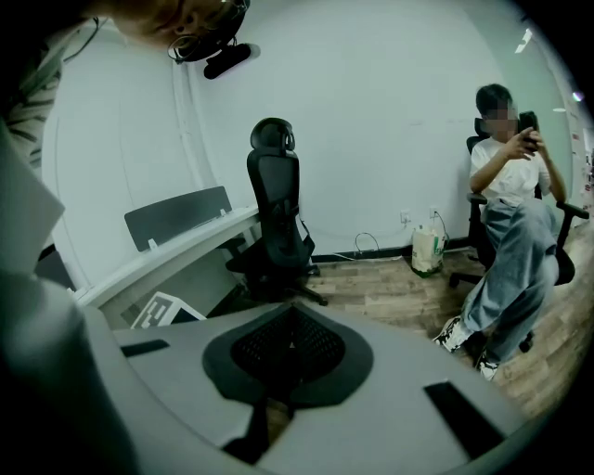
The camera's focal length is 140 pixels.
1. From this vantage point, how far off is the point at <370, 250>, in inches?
I'd estimate 46.1 in.
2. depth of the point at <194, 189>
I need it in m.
Somewhere near 0.996 m.
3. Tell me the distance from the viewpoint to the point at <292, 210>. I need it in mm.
Approximately 764 mm.
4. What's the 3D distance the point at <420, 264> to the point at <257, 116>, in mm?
Straight line: 1712 mm.
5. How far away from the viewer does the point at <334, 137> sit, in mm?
About 899 mm.
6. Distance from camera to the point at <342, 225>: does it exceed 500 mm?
Yes.
